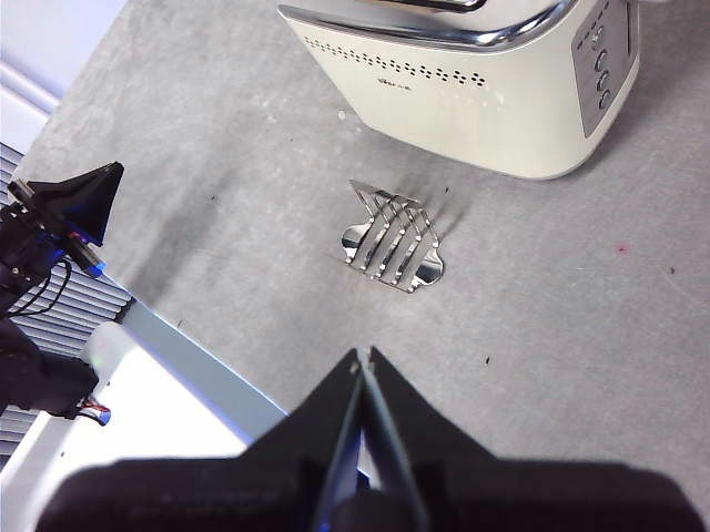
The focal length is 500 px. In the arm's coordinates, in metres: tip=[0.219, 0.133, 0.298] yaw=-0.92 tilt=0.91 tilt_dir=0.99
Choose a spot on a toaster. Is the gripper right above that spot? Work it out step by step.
Toaster: at (477, 90)
Where the gripper would land: (521, 475)
Error right in the image ≈ 0.021 m (measured parallel to the ground, though from here the point appears left of the landing spot)
Error up in the image ≈ 0.222 m
Image right, in the arm's axes = (cos(yaw), sin(yaw)) = (cos(-0.92), sin(-0.92)) = (0.606, -0.796)
Image up, in the arm's axes = (-sin(yaw), cos(yaw)) = (0.796, 0.606)
Move = error right * image right + error up * image up = 0.021 * (0.606, -0.796) + 0.222 * (0.796, 0.606) = (0.189, 0.118) m
New position = tip + move = (0.219, 0.133) + (0.189, 0.118) = (0.408, 0.251) m
Length of the move = sqrt(0.189^2 + 0.118^2) = 0.223 m
Lined up (within 0.02 m)? 0.223 >= 0.02, so no
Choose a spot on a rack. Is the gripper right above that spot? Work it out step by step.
Rack: at (394, 235)
Where the gripper would land: (521, 475)
Error right in the image ≈ -0.088 m
Error up in the image ≈ 0.211 m
Image right, in the arm's axes = (cos(yaw), sin(yaw)) = (cos(-0.92), sin(-0.92)) = (0.606, -0.796)
Image up, in the arm's axes = (-sin(yaw), cos(yaw)) = (0.796, 0.606)
Move = error right * image right + error up * image up = -0.088 * (0.606, -0.796) + 0.211 * (0.796, 0.606) = (0.115, 0.198) m
New position = tip + move = (0.219, 0.133) + (0.115, 0.198) = (0.334, 0.331) m
Length of the move = sqrt(0.115^2 + 0.198^2) = 0.229 m
Lined up (within 0.02 m)? 0.229 >= 0.02, so no
